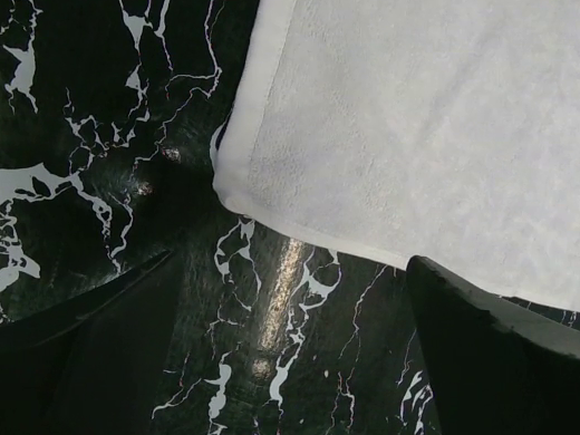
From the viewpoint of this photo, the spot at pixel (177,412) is 8 inches away.
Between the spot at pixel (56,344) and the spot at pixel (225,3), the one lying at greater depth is the spot at pixel (225,3).
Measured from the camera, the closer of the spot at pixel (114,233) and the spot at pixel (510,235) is the spot at pixel (114,233).
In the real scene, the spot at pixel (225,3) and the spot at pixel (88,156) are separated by 3 inches, point to point.
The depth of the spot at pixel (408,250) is 10 inches.
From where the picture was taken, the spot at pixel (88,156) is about 7 inches away.
